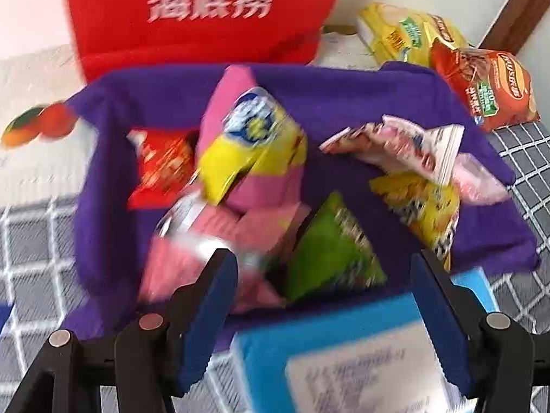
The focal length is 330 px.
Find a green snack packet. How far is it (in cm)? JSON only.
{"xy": [334, 256], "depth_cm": 17.0}
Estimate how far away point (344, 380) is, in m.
0.131
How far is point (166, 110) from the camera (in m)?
0.246
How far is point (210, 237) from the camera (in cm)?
15.8
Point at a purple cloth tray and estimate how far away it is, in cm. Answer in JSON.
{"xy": [171, 94], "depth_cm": 24.6}
